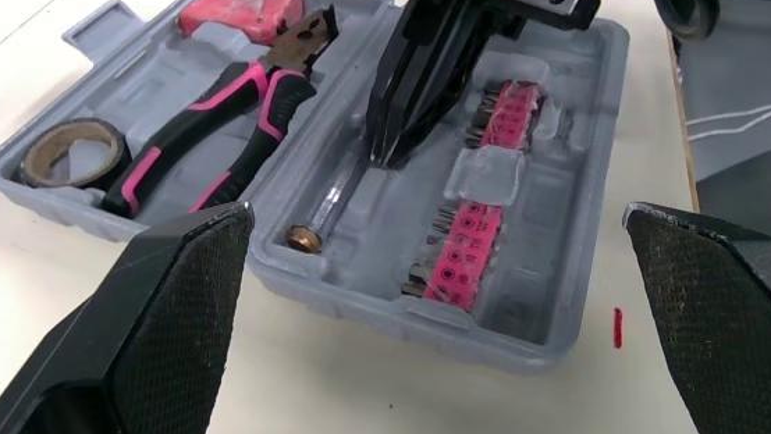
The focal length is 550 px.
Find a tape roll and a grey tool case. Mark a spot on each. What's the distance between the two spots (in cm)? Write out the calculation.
Tape roll: pixel (52, 145), depth ≈ 24.3 cm
Grey tool case: pixel (522, 322), depth ≈ 18.6 cm
Gap across the image ≈ 20.5 cm
Depth gap = 24.3 − 18.6 = 5.7 cm
Straight-line distance = √(gap across the image² + depth gap²) = √(20.5² + 5.7²) = 21.3 cm
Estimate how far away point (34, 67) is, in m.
0.306
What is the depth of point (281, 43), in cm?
28.8
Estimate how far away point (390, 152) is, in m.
0.228
